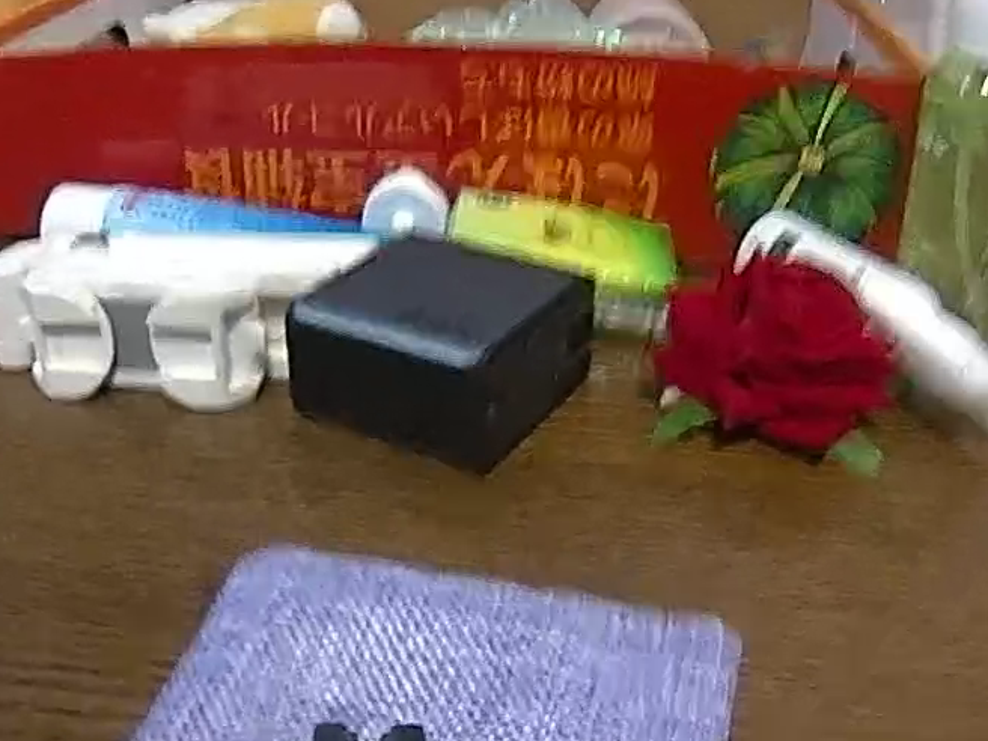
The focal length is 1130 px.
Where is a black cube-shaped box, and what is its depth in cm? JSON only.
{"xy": [442, 348], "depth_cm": 24.1}
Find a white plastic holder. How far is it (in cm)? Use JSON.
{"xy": [140, 320], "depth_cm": 27.9}
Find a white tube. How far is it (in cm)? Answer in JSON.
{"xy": [890, 312], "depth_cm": 26.3}
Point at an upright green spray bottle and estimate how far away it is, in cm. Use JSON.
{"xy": [976, 152], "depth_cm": 25.4}
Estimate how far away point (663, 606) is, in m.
0.21
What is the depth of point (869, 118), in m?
0.29
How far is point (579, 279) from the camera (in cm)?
26.6
